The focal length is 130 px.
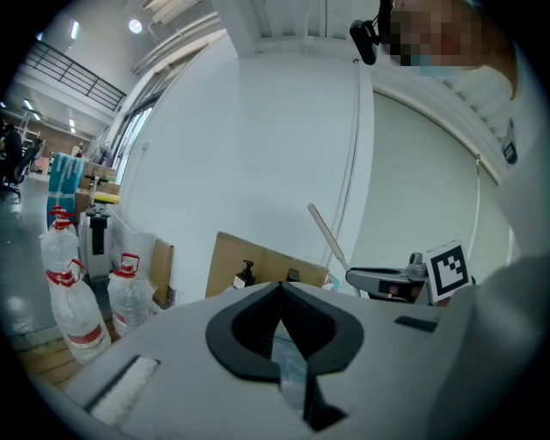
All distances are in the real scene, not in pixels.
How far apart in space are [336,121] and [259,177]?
57.2 centimetres

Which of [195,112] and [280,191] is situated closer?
[280,191]

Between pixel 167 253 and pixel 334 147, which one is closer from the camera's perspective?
pixel 334 147

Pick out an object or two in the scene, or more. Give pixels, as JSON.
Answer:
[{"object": "squeegee", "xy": [326, 237]}]

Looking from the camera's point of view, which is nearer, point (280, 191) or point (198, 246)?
point (280, 191)

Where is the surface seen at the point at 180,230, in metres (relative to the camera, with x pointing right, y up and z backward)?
(-0.632, -0.076, -0.743)

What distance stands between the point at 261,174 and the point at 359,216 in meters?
0.541

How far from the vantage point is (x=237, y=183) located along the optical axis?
69.0 cm

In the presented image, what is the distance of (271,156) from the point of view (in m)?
0.668

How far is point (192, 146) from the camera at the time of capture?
774 millimetres

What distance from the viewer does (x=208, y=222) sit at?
707 mm

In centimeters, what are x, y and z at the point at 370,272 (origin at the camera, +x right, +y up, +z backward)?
(15.4, -8.8, -17.6)

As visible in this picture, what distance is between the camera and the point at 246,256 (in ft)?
2.090

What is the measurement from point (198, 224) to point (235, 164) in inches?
16.55

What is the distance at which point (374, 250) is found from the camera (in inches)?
26.77

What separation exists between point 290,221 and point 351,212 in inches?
11.64

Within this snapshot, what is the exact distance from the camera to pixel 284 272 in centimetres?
59.4

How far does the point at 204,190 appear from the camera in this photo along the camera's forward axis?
0.726 m
